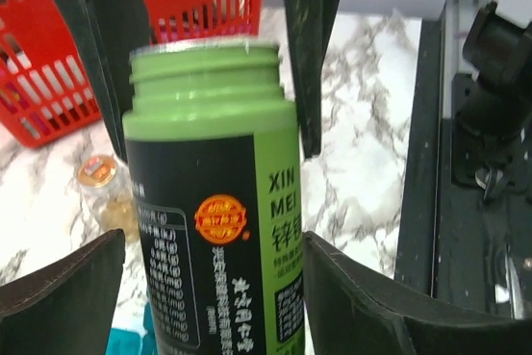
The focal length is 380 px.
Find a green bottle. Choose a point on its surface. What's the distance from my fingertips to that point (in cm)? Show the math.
Where the fingertips would meet: at (210, 241), depth ~ 14.9 cm
Green bottle: at (210, 126), depth ~ 8.5 cm
Ahead = object depth - fingertip depth = 8.5 - 14.9 = -6.4 cm
Right of the fingertips ~ 0.3 cm
Down from the fingertips ~ -3.4 cm
Total distance = sqrt(ahead**2 + right**2 + down**2) = sqrt((-6.4)**2 + 0.3**2 + (-3.4)**2) = 7.3 cm
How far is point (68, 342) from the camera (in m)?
0.099
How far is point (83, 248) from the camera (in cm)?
12.3
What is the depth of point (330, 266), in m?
0.105
